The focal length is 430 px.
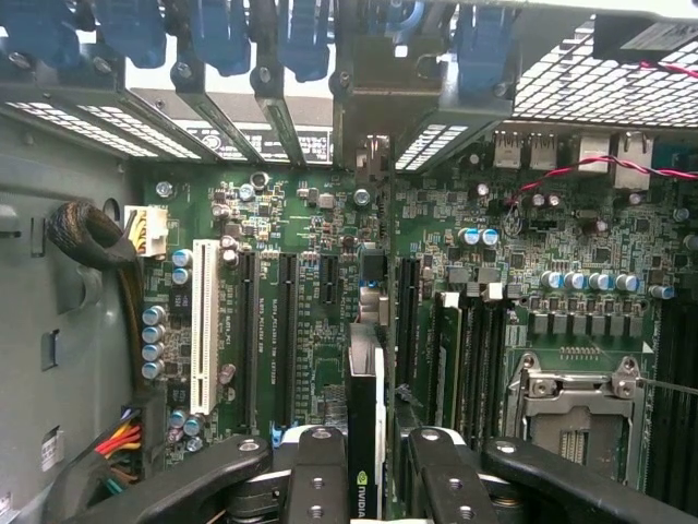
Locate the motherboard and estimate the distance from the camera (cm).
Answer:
[458, 219], 22.3 cm

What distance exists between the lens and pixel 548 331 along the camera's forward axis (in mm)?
226

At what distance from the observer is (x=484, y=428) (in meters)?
0.228

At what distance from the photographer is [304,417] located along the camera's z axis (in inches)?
8.91

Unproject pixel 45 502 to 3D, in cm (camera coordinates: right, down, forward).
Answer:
(-11.3, 8.8, 15.9)

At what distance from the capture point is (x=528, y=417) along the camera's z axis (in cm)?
22.7

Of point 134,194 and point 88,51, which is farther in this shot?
point 134,194

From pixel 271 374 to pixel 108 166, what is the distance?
127mm

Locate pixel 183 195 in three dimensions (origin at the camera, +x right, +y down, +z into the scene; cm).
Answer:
(-8.3, -3.6, 21.7)

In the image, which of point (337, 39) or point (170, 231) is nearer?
point (337, 39)

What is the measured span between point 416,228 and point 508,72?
0.389 feet

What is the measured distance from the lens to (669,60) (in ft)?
0.400

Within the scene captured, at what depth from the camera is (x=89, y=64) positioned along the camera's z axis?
10.6 cm

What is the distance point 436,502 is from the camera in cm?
7.5

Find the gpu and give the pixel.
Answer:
(364, 393)

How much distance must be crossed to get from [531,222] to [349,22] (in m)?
0.157

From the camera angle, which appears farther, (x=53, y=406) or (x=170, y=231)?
(x=170, y=231)

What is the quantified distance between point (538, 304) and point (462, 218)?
0.061 meters

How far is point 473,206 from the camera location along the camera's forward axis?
22.2 cm
